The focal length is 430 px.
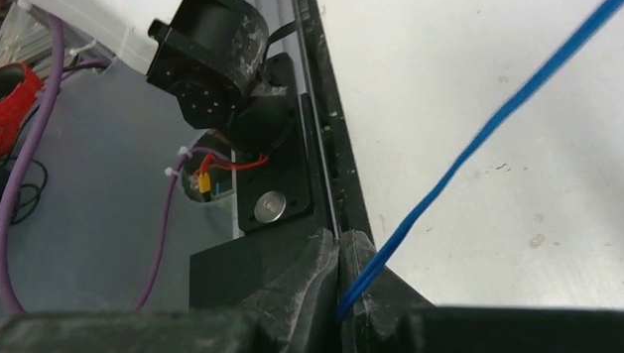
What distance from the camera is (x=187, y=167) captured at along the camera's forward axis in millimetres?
452

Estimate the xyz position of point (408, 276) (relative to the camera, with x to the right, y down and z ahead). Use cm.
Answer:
(6.9, 7.1, 30.2)

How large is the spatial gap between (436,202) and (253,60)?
0.572ft

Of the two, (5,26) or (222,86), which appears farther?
(5,26)

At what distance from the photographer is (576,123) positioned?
301 millimetres

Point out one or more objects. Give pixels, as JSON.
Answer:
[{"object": "blue cable", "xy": [515, 103]}]

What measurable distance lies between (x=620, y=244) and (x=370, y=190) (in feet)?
0.584

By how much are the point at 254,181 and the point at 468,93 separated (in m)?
0.204

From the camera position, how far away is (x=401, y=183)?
34.2 centimetres

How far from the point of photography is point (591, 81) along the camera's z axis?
1.020 ft

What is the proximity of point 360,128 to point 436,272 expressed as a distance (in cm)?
15.1

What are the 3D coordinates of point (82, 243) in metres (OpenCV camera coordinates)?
(-0.242, 0.071, 0.475)

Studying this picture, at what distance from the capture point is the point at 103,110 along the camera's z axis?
1.931 feet

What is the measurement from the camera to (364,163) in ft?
1.206

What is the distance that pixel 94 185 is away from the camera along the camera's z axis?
51.6cm

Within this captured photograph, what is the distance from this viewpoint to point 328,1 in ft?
1.642

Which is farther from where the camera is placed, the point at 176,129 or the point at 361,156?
the point at 176,129

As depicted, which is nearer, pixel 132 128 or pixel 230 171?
pixel 230 171
